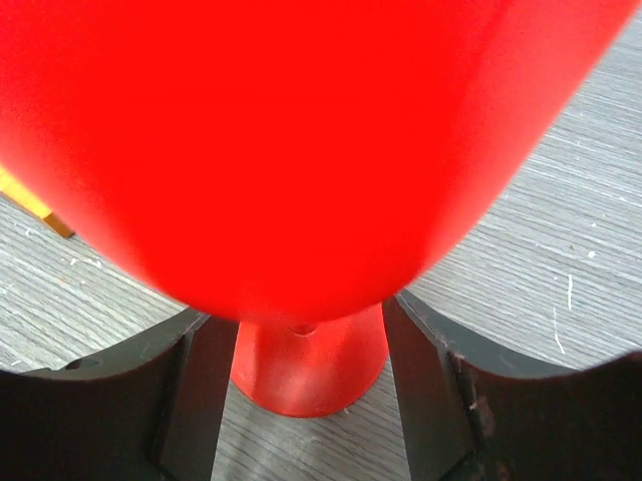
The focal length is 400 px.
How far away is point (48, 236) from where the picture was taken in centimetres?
19.9

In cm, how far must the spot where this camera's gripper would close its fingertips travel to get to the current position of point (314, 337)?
2.5

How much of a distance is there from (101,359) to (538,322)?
16.7 centimetres

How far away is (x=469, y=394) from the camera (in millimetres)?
65

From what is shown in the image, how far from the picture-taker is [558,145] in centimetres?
22.0

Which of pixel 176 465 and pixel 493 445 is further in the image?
pixel 176 465

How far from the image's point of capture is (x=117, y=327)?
17.4 cm

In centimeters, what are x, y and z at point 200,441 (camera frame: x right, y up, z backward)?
(-3.0, -5.0, -10.0)

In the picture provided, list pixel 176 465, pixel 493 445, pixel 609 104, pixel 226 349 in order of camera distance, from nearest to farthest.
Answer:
pixel 493 445
pixel 176 465
pixel 226 349
pixel 609 104

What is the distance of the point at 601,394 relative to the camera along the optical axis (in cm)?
3.9

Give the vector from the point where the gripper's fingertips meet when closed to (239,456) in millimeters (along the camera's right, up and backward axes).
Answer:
(-26, -61, 3)

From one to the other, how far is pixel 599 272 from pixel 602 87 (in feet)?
0.448

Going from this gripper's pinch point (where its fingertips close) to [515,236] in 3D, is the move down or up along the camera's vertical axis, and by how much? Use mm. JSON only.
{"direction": "up", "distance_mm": 22}

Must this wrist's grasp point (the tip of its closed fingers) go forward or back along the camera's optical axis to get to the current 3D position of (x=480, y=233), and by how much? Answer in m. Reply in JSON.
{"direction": "forward", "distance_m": 0.044}

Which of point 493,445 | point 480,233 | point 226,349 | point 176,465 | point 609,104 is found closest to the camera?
point 493,445

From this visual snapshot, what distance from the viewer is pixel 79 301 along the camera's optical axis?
0.594 feet

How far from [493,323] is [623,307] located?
59mm

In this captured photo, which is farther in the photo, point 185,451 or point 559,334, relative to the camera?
point 559,334

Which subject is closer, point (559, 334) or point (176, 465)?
point (176, 465)

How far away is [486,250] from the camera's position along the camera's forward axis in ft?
0.617

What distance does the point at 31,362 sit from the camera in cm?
16.7

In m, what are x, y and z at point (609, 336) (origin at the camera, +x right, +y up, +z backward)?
(0.125, -0.039, -0.165)

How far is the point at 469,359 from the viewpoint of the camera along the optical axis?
76 mm

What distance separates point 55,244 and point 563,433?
0.222 metres

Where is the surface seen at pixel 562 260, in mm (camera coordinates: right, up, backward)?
(116, -7, -184)

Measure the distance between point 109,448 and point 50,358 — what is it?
135mm

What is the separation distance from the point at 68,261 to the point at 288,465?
14.2 cm
